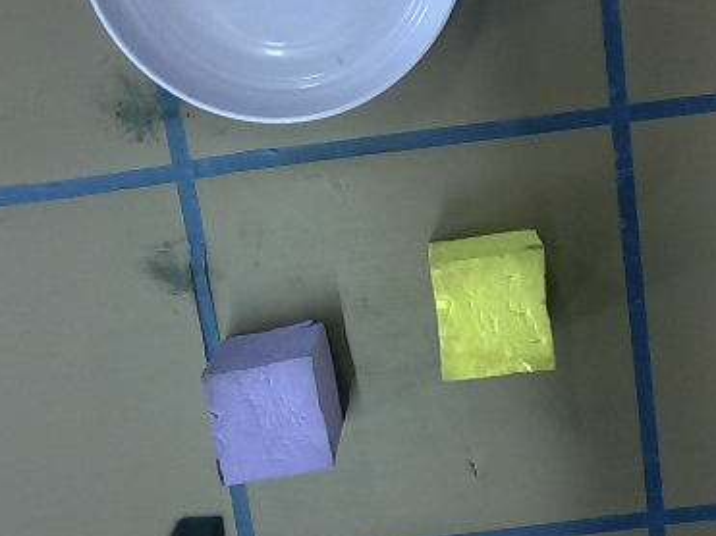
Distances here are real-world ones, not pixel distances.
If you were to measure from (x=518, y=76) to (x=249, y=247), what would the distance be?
0.176 meters

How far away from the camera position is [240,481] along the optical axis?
18.51 inches

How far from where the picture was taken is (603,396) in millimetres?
509

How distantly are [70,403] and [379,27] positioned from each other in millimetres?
278

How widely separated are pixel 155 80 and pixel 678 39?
27.5cm

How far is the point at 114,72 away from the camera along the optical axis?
1.596 feet

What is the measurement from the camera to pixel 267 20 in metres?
0.470

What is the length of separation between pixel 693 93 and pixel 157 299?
0.318 meters

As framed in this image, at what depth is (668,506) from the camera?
20.51 inches

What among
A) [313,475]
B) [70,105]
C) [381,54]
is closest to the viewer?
[381,54]

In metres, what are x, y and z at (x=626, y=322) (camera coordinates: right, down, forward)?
(0.151, 0.031, 0.497)

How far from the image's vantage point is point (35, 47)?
487mm

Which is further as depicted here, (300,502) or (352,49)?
(300,502)

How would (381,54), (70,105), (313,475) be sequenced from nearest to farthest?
(381,54), (70,105), (313,475)

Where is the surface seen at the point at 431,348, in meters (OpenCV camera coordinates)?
(0.042, 0.045, 0.509)

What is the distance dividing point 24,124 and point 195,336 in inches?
5.87

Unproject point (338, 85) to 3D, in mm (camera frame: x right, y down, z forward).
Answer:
(-10, -96, 467)

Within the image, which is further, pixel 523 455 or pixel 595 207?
pixel 523 455

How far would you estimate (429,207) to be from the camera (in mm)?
491

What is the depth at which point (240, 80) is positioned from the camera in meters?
0.472

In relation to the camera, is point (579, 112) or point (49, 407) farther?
point (49, 407)

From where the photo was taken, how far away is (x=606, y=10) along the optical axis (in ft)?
1.505

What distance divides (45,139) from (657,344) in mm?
358
